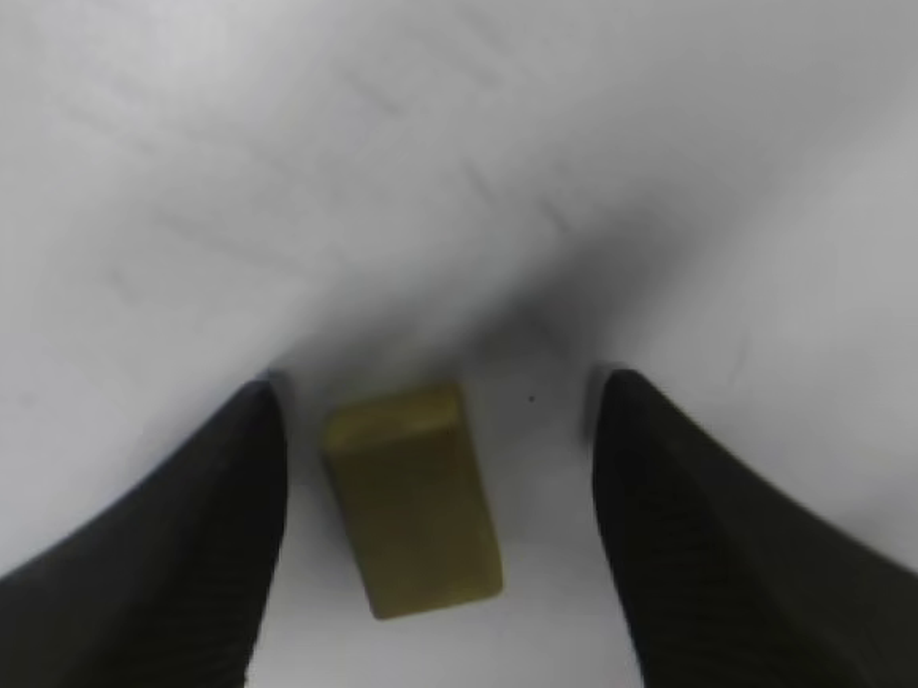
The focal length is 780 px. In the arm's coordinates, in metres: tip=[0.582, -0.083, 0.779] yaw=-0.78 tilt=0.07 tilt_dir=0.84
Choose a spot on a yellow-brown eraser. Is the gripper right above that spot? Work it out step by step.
Yellow-brown eraser: pixel (413, 496)
Going straight down, the gripper lands at: (443, 442)
Gap right in the picture: about -0.005 m
Gap up in the picture: about -0.005 m
Picture right, in the arm's axes = (cos(yaw), sin(yaw)) = (cos(-0.78), sin(-0.78)) = (0.711, -0.703)
Picture up, in the arm's axes = (-sin(yaw), cos(yaw)) = (0.703, 0.711)
Move = gap right * picture right + gap up * picture up = -0.005 * (0.711, -0.703) + (-0.005) * (0.703, 0.711) = (-0.007, 0.000) m
New position = tip + move = (0.582, -0.083) + (-0.007, 0.000) = (0.575, -0.083) m
Length of the move = sqrt((-0.007)^2 + 0.000^2) = 0.007 m
Lined up (within 0.02 m)? 0.007 < 0.02, so yes
